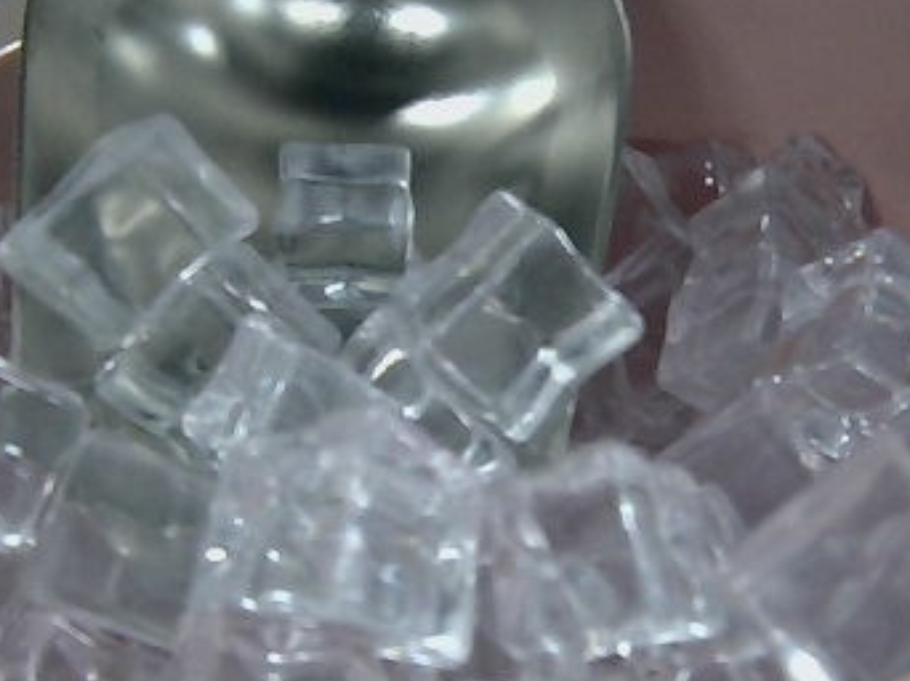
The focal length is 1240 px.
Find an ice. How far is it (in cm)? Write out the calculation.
Pixel: (145, 203)
Edges: (42, 304), (207, 157)
Size in the image = √((207 − 42)² + (304 − 157)²) = 221 px
Real size ≈ 3.3 cm
Distance = focal length × real size ÷ size in the image = 1240 × 3.3 ÷ 221 = 18.5 cm
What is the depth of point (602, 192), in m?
0.210
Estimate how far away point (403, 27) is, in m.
0.214
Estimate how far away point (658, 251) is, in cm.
21.7
